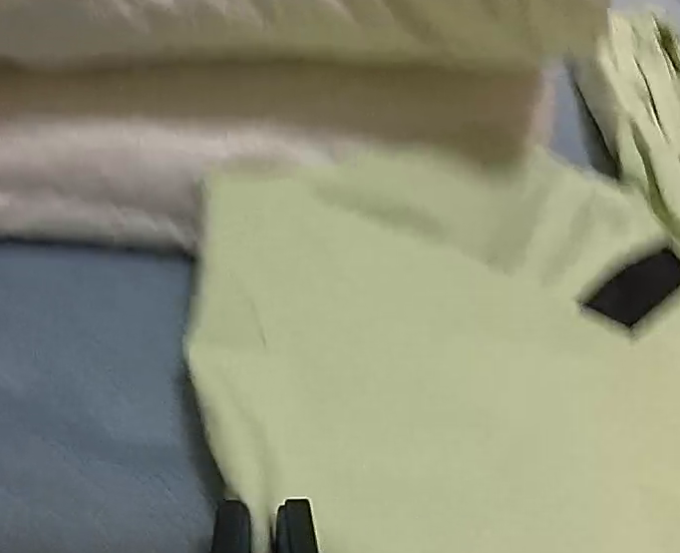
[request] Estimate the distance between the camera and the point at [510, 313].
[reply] about 17.2 cm
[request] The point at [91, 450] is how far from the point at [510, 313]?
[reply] about 12.0 cm
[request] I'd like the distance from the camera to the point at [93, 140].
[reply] about 15.9 cm
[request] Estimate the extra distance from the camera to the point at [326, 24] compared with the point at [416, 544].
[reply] about 2.5 cm
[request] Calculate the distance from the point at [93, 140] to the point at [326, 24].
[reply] about 7.1 cm
